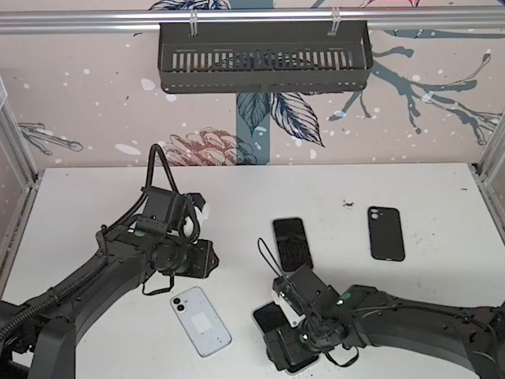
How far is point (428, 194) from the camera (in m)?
1.190
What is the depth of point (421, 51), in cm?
102.2
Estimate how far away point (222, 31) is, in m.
0.946
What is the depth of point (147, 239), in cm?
67.6
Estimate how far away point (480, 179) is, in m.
1.258
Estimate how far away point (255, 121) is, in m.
1.180
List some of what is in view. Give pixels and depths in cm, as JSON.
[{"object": "pink phone case", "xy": [294, 253], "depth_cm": 107.8}, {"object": "horizontal aluminium rail", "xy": [269, 17], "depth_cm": 96.2}]
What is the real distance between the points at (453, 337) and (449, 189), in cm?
76.7
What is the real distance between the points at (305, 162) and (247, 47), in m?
0.394
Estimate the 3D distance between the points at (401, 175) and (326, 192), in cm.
21.3
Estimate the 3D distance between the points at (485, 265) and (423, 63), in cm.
46.7
